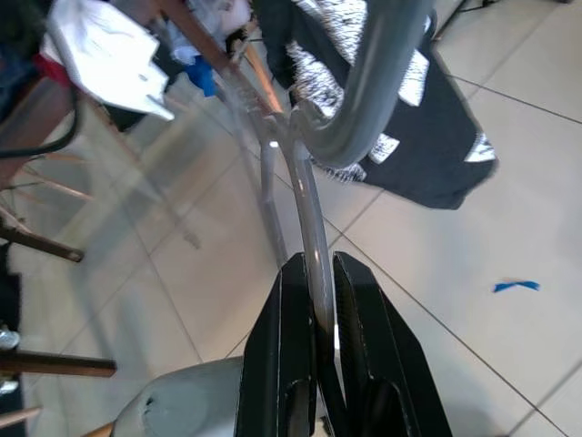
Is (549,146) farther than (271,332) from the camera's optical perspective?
Yes

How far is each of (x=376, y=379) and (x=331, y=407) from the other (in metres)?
0.020

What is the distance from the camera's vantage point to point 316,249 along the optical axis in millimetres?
90

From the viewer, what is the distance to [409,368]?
66 millimetres

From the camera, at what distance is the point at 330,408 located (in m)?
0.077

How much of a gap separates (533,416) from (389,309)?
814mm

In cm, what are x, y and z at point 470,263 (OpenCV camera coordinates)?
(39.6, 11.3, 80.8)

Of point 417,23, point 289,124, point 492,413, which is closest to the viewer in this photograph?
point 417,23

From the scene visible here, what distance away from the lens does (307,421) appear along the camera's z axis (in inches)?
2.63

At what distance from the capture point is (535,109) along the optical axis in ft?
2.831

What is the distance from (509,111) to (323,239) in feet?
3.224

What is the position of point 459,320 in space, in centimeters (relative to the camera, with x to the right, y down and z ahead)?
(36.1, 23.1, 78.2)

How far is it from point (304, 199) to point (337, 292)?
25mm

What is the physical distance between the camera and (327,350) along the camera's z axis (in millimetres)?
77

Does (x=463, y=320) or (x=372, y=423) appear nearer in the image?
(x=372, y=423)

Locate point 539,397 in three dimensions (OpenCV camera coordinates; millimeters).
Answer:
(452, 335, 666)

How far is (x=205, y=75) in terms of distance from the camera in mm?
1038

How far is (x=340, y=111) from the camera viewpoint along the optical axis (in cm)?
6.4

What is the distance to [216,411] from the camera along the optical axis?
10.28 inches

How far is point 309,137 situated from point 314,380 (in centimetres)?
4.6

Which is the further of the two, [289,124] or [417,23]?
[289,124]

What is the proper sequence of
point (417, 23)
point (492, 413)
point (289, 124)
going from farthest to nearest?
point (492, 413)
point (289, 124)
point (417, 23)

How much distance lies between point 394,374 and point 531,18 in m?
1.203
